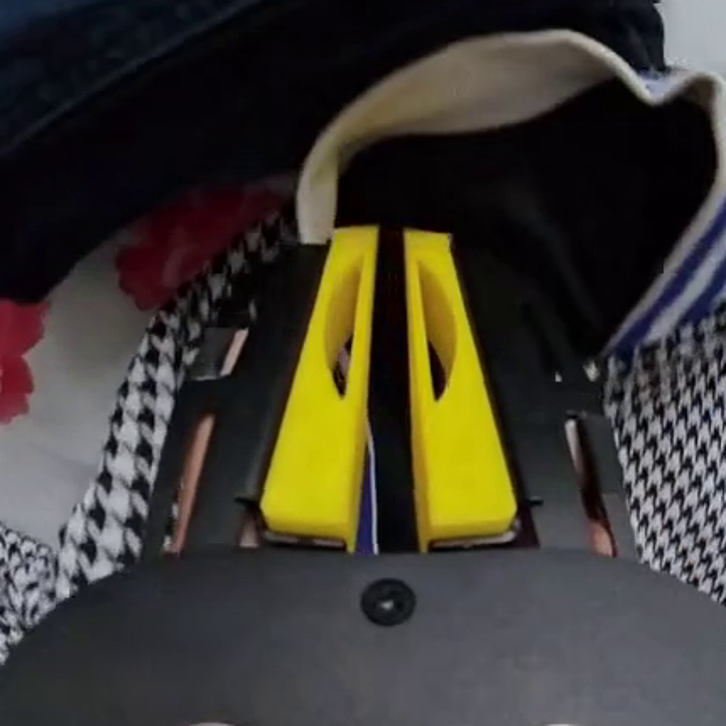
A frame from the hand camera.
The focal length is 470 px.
- How far is it from the spot at pixel [162, 265] over to the spot at pixel [443, 444] (millimeters)? Spell it out.
- one hundred thirty millimetres
- What is the true 3D distance from the spot at pixel [88, 37] to the spot at pixel [257, 497] (millimeters)? Spell it out.
- eighty-four millimetres
- Who's closer to the camera, the spot at pixel [257, 497] or the spot at pixel [162, 265]?
- the spot at pixel [257, 497]
- How far is the spot at pixel [677, 48] located from the spot at pixel [171, 495] (millimeters)? Spell it out.
- two hundred sixty millimetres
- does the camera sit more than 150 millimetres from the spot at pixel [206, 498]
- nope
- From where this photo was taken, how far away is the spot at pixel [171, 495] (millimeters)? Spell it out.
- seventy-two millimetres
- Please tell me the depth of the spot at pixel [677, 48] as seen from the camera. Use millimeters. Spell it out.
- one hundred sixty millimetres
